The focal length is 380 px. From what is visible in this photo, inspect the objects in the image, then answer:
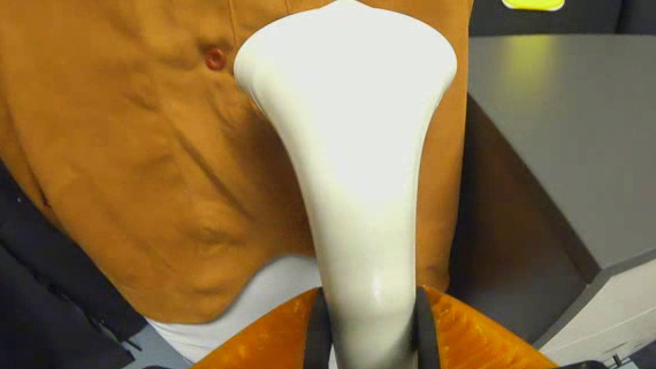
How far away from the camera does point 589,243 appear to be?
0.434 ft

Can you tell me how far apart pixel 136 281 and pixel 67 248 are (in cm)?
89.1

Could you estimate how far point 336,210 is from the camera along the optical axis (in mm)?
135

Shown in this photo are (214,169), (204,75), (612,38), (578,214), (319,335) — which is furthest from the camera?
(612,38)

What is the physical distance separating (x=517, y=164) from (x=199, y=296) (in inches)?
12.57

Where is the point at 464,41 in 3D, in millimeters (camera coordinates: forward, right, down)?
(226, 92, -110)

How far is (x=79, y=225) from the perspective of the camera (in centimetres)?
28.7

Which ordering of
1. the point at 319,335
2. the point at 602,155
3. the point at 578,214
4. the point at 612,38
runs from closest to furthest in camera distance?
the point at 319,335 < the point at 578,214 < the point at 602,155 < the point at 612,38

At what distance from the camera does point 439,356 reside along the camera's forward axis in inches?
3.83

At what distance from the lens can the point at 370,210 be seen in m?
0.133

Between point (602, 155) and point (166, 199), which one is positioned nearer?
point (602, 155)

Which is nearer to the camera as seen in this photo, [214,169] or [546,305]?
[546,305]

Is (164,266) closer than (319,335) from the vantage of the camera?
No

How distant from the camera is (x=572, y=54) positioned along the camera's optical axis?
0.288 meters

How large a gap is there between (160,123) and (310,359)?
22.1 centimetres

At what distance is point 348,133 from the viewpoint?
0.447 feet

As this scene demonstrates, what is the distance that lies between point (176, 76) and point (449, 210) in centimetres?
24.1

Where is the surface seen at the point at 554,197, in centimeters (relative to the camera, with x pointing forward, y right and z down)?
(15.8, 10.7, 1.0)

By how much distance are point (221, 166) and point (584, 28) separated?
94.8 centimetres

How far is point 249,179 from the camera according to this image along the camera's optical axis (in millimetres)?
279

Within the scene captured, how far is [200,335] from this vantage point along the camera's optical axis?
39.2 centimetres

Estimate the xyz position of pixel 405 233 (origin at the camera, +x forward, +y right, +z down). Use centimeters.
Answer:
(13.7, 2.8, 2.2)

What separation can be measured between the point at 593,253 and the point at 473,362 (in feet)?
0.269
